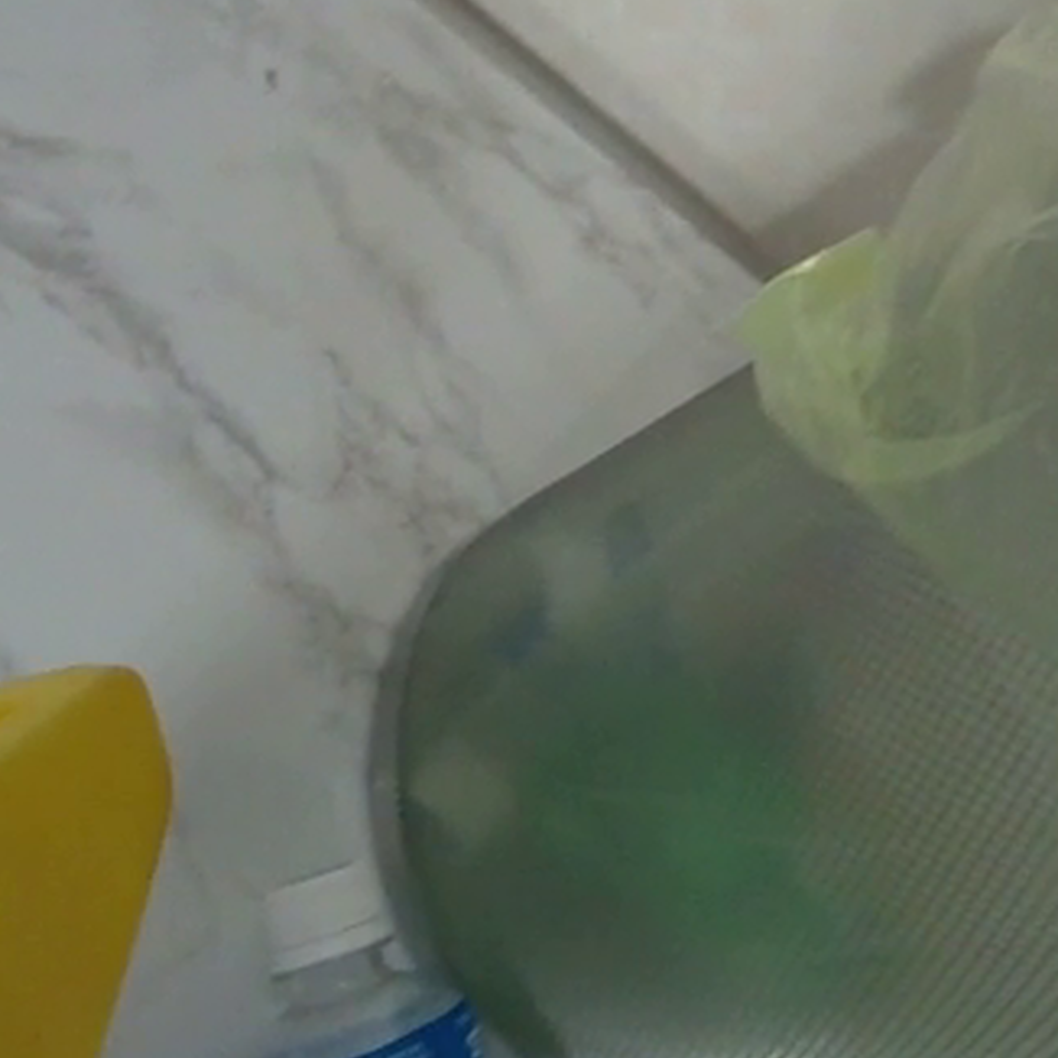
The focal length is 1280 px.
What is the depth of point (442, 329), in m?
0.497
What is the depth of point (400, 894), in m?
0.386
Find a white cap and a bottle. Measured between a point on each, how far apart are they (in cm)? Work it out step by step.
White cap: at (322, 916), depth ≈ 33.1 cm
Bottle: at (381, 1049), depth ≈ 31.3 cm
Difference across the image ≈ 3.2 cm
Depth difference = 33.1 − 31.3 = 1.8 cm
Total distance = √(difference across the image² + depth difference²) = √(3.2² + 1.8²) = 3.7 cm
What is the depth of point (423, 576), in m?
0.446
